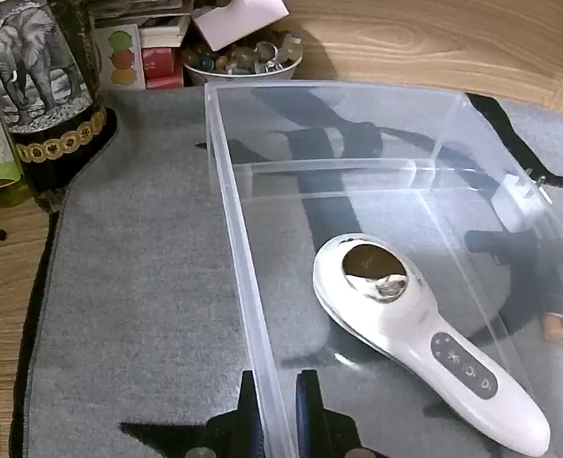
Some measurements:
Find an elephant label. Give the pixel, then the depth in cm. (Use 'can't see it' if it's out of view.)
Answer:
(36,42), 16cm
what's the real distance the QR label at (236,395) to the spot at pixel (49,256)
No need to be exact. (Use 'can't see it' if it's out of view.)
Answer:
can't see it
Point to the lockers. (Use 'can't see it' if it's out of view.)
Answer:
can't see it
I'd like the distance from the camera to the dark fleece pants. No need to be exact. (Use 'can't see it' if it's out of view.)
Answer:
can't see it
